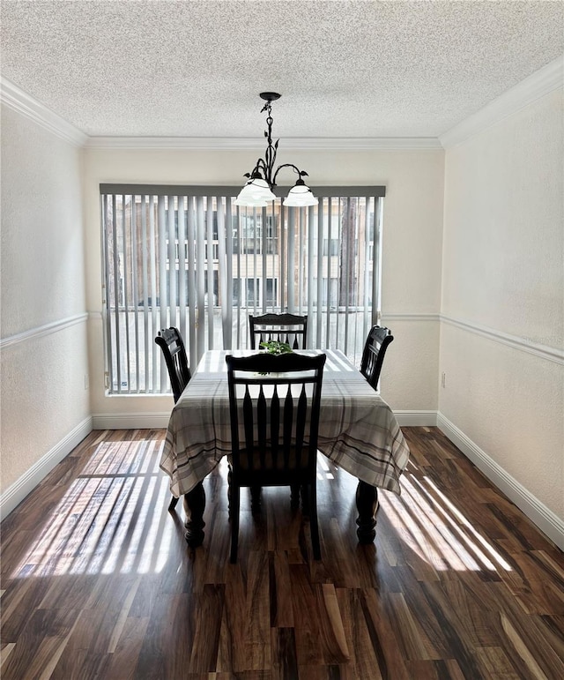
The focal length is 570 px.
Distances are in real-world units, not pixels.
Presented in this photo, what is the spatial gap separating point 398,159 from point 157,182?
6.83ft

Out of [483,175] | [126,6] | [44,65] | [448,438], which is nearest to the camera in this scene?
[126,6]

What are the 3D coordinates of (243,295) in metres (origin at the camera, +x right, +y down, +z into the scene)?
(-0.34, -0.39, 5.00)

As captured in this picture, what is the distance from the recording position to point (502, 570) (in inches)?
106

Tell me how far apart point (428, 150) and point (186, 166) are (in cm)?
208

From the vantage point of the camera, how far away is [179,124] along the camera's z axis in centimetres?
423

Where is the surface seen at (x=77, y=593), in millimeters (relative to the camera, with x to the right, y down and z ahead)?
(-900, 1115, 2500)

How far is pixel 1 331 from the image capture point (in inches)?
126

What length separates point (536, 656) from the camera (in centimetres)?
209

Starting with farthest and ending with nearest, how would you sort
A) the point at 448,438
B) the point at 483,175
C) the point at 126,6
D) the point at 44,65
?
the point at 448,438
the point at 483,175
the point at 44,65
the point at 126,6

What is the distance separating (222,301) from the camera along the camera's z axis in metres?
4.99

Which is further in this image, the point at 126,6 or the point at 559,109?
the point at 559,109

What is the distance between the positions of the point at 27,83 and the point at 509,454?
11.9ft

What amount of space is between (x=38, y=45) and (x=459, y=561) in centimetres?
318

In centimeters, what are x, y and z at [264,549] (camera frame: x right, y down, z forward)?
(-9, 107, 290)

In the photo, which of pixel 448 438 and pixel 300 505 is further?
pixel 448 438

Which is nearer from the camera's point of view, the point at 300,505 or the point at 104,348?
the point at 300,505

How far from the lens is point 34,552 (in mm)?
2854

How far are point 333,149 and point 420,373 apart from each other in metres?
2.10

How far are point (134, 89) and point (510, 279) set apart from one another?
8.41 feet

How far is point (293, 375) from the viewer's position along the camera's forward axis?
3238 millimetres

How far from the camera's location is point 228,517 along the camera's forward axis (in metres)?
3.27

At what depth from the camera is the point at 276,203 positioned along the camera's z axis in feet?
16.1
